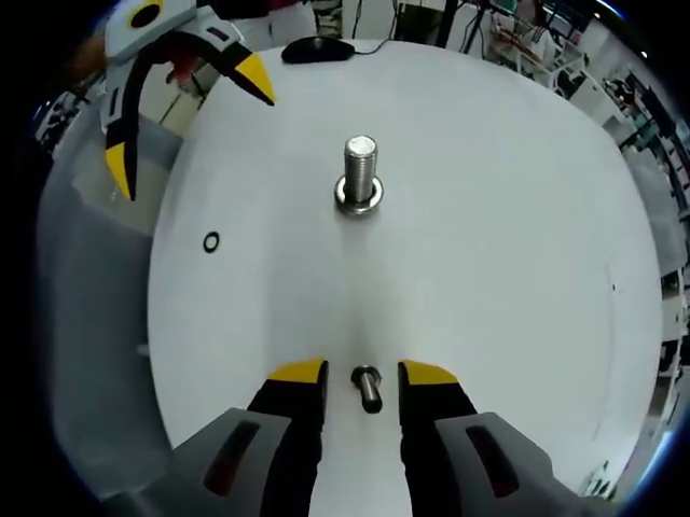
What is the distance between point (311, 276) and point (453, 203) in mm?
136

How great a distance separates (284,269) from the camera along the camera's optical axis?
0.550 feet

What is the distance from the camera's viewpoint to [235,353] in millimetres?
151

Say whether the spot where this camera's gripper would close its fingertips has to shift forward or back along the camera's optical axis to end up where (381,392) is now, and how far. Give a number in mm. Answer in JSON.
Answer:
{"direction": "forward", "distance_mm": 20}

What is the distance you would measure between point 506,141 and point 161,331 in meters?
0.436

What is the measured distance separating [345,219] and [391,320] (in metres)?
0.085

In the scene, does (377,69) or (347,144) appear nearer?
(347,144)

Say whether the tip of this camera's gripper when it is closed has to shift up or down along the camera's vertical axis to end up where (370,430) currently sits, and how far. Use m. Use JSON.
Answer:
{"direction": "down", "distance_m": 0.064}

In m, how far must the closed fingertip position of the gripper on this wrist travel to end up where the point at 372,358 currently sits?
0.029

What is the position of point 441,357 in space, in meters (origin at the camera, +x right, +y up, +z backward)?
(0.066, -0.070, -0.152)

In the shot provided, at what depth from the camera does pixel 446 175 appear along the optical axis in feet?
0.624

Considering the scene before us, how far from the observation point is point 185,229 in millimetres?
176

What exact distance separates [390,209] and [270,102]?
13.4 cm

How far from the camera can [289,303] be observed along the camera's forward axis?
16.2 cm

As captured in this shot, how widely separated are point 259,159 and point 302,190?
2.46 inches

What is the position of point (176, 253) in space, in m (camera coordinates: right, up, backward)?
(-0.168, 0.009, -0.171)

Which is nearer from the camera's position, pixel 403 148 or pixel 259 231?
pixel 259 231

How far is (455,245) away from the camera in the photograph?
0.173 m

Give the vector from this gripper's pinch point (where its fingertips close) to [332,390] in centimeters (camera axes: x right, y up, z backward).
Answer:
(-1.9, -3.0, -2.1)

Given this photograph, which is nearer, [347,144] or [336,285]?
[347,144]

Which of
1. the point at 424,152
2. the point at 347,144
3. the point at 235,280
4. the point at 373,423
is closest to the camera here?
the point at 347,144

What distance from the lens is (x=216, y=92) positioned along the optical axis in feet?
0.766

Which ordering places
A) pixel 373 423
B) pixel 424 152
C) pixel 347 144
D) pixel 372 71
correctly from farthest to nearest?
pixel 372 71 > pixel 424 152 > pixel 373 423 > pixel 347 144

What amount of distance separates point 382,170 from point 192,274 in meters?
0.192

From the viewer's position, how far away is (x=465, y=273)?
0.551 ft

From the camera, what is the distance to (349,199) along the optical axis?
16.4 cm

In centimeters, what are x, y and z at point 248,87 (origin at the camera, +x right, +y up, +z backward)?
(-8.0, 13.5, -12.3)
